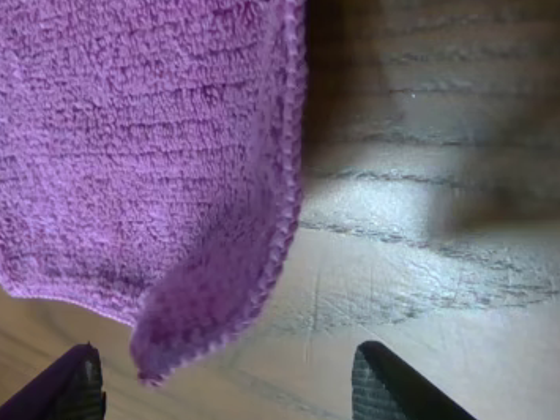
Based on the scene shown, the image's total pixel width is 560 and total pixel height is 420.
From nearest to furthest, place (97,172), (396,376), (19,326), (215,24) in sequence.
1. (396,376)
2. (215,24)
3. (97,172)
4. (19,326)

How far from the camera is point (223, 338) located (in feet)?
0.363

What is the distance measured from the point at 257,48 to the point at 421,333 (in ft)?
0.240

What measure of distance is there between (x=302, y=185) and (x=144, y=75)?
0.150ft

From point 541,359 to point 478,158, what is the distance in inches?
1.79

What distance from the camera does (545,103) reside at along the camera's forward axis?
87 millimetres

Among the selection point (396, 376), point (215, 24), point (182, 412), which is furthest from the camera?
point (182, 412)

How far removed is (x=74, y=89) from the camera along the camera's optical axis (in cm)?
13.1

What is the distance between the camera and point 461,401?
12.6cm

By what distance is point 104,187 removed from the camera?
0.475ft

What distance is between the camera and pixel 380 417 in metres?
0.083

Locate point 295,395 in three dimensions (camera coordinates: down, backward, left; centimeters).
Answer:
(5.4, -15.4, -0.4)

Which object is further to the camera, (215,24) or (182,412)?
(182,412)

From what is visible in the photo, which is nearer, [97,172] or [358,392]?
[358,392]

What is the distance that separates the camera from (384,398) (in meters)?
0.081

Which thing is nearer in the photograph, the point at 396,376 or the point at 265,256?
the point at 396,376

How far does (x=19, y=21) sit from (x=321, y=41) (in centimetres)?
8.5

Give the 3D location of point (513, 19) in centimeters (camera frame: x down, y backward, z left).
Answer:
(-3.0, -8.3, -3.6)

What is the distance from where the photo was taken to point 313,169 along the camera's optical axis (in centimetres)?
11.3

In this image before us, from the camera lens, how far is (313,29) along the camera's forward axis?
9.7cm

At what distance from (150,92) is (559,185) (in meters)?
0.086

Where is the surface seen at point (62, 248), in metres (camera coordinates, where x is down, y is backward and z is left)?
(0.013, -0.170, 0.075)

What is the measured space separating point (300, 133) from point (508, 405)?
0.076 metres
